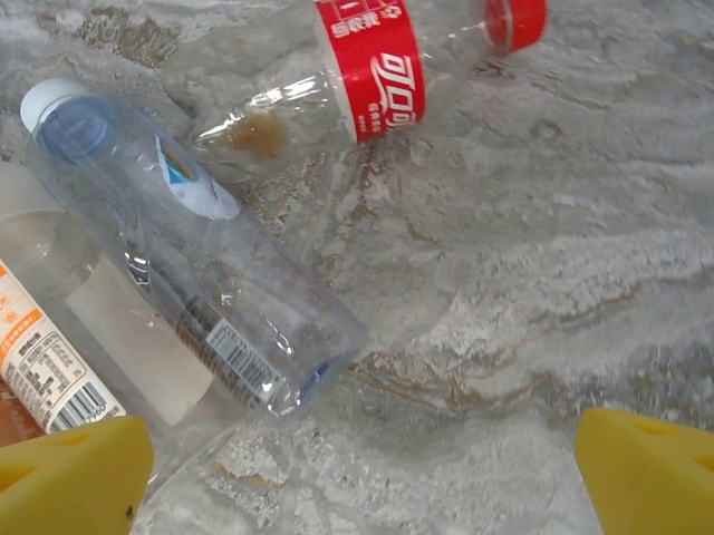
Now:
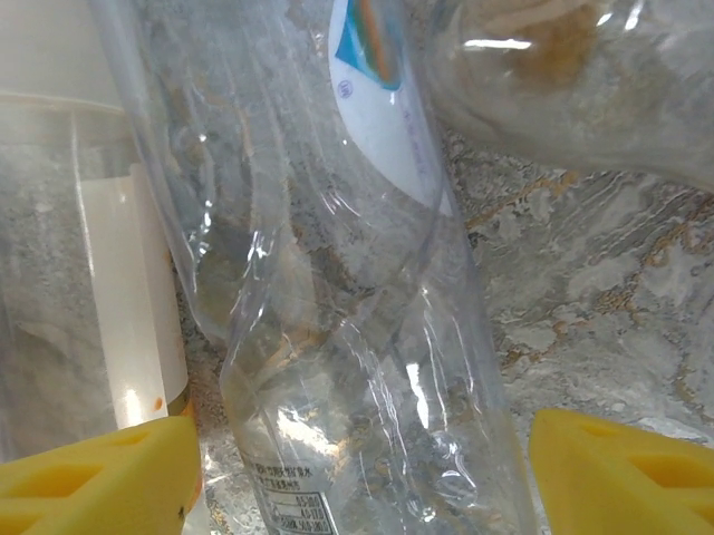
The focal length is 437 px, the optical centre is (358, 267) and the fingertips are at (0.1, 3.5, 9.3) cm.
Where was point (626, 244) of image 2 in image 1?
[349, 185]
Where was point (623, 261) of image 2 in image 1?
[353, 193]
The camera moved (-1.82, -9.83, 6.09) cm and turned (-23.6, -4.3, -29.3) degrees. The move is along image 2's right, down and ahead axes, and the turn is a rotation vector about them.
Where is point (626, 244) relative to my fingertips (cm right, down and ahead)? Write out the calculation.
In image 1: (349, 185)
Lens distortion: small
Corrected for the turn = (349, 185) rotated by (23.6, 4.3, 29.3) degrees = (483, -5)
Disparity in y = -5 − 244 = -249 px
Pixels from centre = -5 − 267 = -272 px
Depth = (focal length × move down − pixels from centre × move ahead) / disparity = (437 × (-9.83) − (-272) × 6.09) / (-249) = (-4295.71 − (-1656.48)) / (-249) = -2639.23 / (-249) = 10.6 cm
Right of the camera = (x − centre x) × depth / focal length = (626 − 358) × 10.6 / 437 = 6.5 cm
Down from the camera = (y − centre y) × depth / focal length = (244 − 267) × 10.6 / 437 = -0.6 cm
Offset = (right, down, depth) − fingertips = (6.5, -0.6, 10.6) − (0.1, 3.5, 9.3) = (6.4, -4.1, 1.3) cm
Between the fingers? no
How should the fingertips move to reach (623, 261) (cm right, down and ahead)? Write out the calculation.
In image 1: (353, 193)
Lens distortion: small
Corrected for the turn = (353, 193) rotated by (23.6, 4.3, 29.3) degrees = (481, 7)
Disparity in y = 7 − 261 = -254 px
Pixels from centre = 7 − 267 = -260 px
Depth = (focal length × move down − pixels from centre × move ahead) / disparity = (437 × (-9.83) − (-260) × 6.09) / (-254) = (-4295.71 − (-1583.4)) / (-254) = -2712.31 / (-254) = 10.7 cm
Right of the camera = (x − centre x) × depth / focal length = (623 − 358) × 10.7 / 437 = 6.5 cm
Down from the camera = (y − centre y) × depth / focal length = (261 − 267) × 10.7 / 437 = -0.1 cm
Offset = (right, down, depth) − fingertips = (6.5, -0.1, 10.7) − (0.1, 3.5, 9.3) = (6.4, -3.6, 1.4) cm
Between the fingers? no
